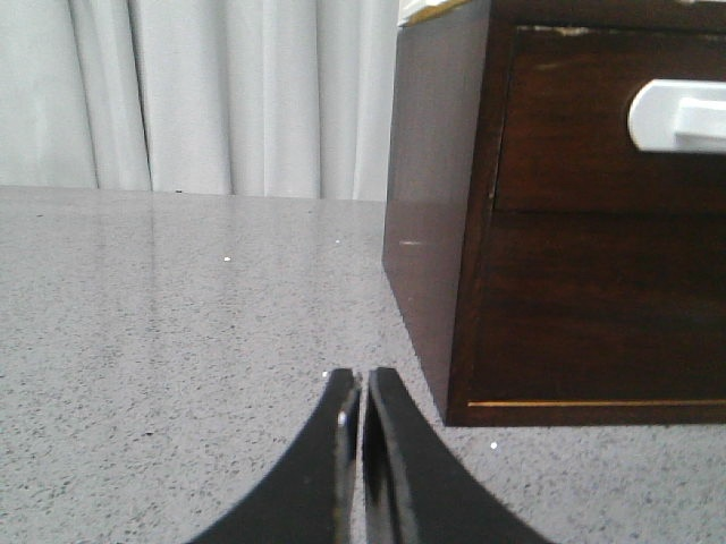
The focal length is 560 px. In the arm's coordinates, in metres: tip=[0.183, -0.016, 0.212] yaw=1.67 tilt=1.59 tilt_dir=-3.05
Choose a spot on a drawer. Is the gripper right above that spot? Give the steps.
Drawer: at (613, 113)
Spot straight below the gripper: below the image
Offset right in the image ≈ 0.112 m
Offset up in the image ≈ 0.154 m
Image right, in the arm's axes = (cos(yaw), sin(yaw)) = (cos(1.67), sin(1.67)) = (-0.099, 0.995)
Image up, in the arm's axes = (-sin(yaw), cos(yaw)) = (-0.995, -0.099)
Move = offset right × image right + offset up × image up = 0.112 × (-0.099, 0.995) + 0.154 × (-0.995, -0.099) = (-0.164, 0.096) m
New position = tip + move = (0.183, -0.016) + (-0.164, 0.096) = (0.019, 0.080) m
Length of the move = √((-0.164)² + 0.096²) = 0.190 m
Lined up (within 0.02 m)? 0.190 ≥ 0.02, so no
